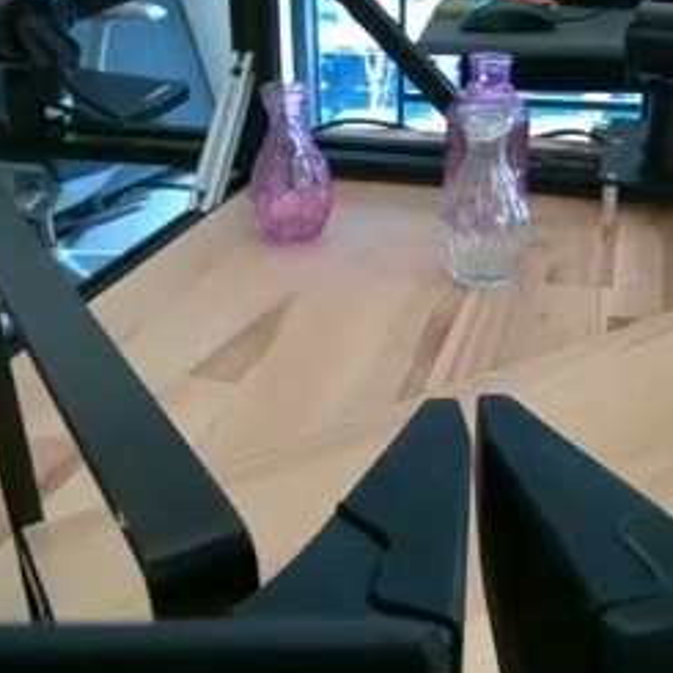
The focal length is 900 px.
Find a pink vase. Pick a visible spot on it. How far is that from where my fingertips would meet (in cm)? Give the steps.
Where the fingertips would meet: pixel (469, 435), depth ≈ 10.9 cm
Pink vase: pixel (289, 182), depth ≈ 63.4 cm
Forward = object depth - fingertip depth = 63.4 - 10.9 = 52.5 cm
Right of the fingertips ≈ -7.6 cm
Down from the fingertips ≈ -8.9 cm
Total distance = sqrt(forward^2 + right^2 + down^2) = sqrt(52.5^2 + (-7.6)^2 + (-8.9)^2) = 53.8 cm
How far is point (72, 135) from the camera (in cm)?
88.3
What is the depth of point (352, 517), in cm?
7.3
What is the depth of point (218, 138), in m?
0.755
